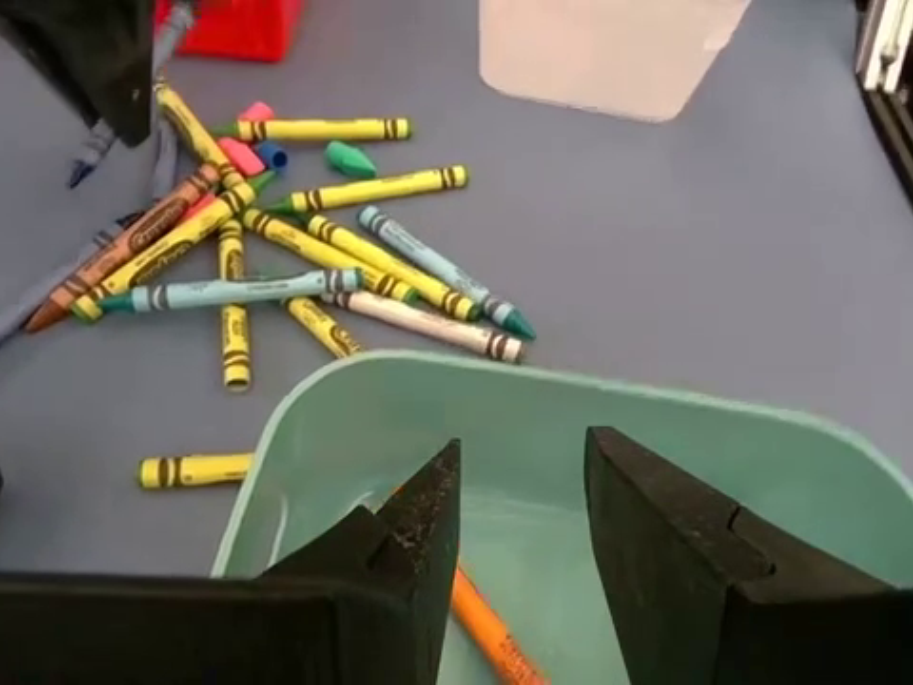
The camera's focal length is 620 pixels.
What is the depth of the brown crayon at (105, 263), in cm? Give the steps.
Physical size ~ 9.1 cm
Edge pixels: (26, 330), (217, 171)
Apparent size = sqrt((217 - 26)**2 + (330 - 171)**2) = 249 px
Depth = focal length * physical size / apparent size = 620 * 9.1 / 249 = 22.7 cm
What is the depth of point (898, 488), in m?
0.144
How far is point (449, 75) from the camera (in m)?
0.334
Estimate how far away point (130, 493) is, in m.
0.187
